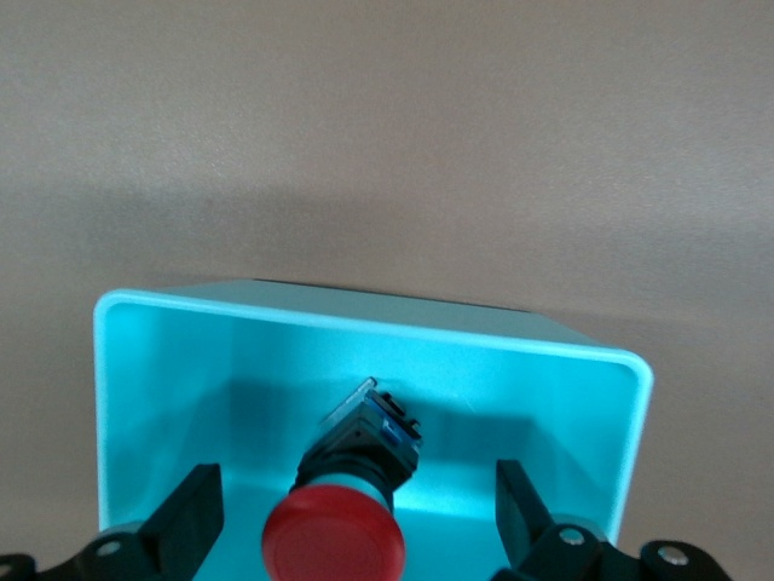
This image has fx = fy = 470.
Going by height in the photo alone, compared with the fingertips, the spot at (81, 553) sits lower.
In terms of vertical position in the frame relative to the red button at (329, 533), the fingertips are further up.
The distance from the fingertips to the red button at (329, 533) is 4.6 cm.
